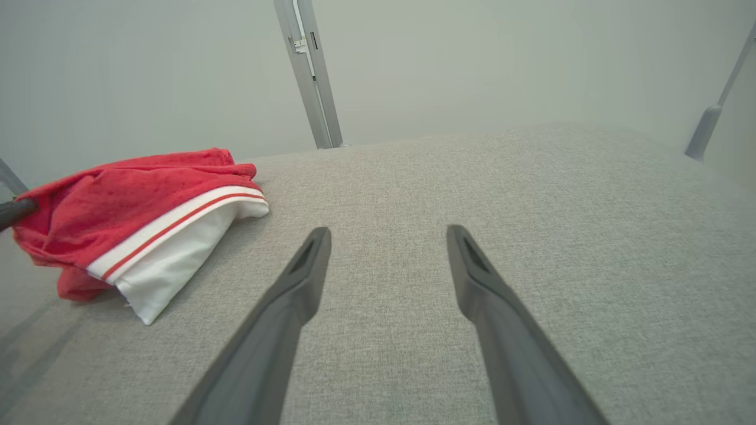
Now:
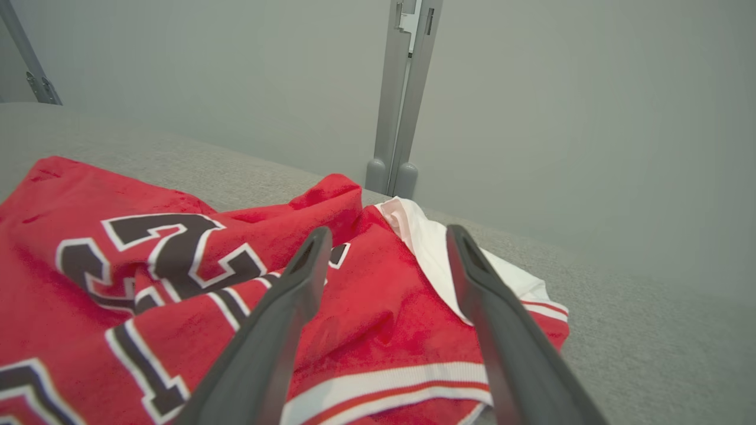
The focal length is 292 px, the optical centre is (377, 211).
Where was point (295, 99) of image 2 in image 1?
[246, 130]
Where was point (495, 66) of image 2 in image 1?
[367, 54]
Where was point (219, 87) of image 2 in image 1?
[188, 143]
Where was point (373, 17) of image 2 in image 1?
[278, 54]
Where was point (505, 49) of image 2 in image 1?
[368, 42]
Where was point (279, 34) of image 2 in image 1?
[219, 89]
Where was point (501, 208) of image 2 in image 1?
[419, 147]
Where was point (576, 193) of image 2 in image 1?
[459, 115]
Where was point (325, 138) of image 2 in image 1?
[279, 149]
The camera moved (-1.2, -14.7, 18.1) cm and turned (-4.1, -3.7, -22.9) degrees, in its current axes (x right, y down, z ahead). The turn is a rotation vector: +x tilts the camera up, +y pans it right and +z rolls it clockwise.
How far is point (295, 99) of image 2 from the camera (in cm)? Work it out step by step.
Same point in image 1: (246, 130)
Lens distortion: small
Corrected for the turn = (246, 130) rotated by (4.1, 3.7, 22.9) degrees = (310, 68)
Disparity in y = 68 − 99 = -31 px
Pixels from centre = 68 − 211 = -143 px
Depth = (focal length × move down − pixels from centre × move ahead) / disparity = (292 × (-14.7) − (-143) × 18.1) / (-31) = (-4292.4 − (-2588.3)) / (-31) = -1704.1 / (-31) = 55.0 cm
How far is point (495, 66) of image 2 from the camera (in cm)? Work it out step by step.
Same point in image 1: (367, 54)
Lens distortion: small
Corrected for the turn = (367, 54) rotated by (4.1, 3.7, 22.9) degrees = (455, 38)
Disparity in x = 455 − 495 = -40 px
Pixels from centre = 455 − 377 = 78 px
Depth = (focal length × move right − pixels from centre × move ahead) / disparity = (292 × (-1.2) − 78 × 18.1) / (-40) = (-350.4 − 1411.8) / (-40) = -1762.2 / (-40) = 44.1 cm
